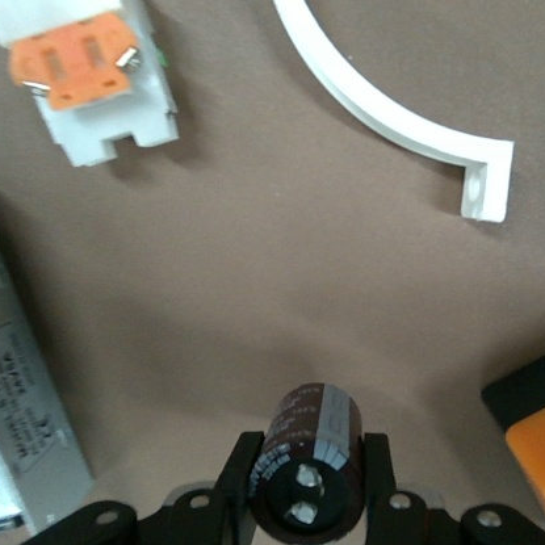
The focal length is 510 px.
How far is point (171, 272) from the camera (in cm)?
18.3
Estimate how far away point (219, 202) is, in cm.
17.8
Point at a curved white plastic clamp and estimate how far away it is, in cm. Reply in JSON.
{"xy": [487, 158], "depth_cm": 15.3}
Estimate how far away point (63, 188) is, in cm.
17.4
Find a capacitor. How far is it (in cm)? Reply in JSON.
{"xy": [306, 479], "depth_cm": 13.0}
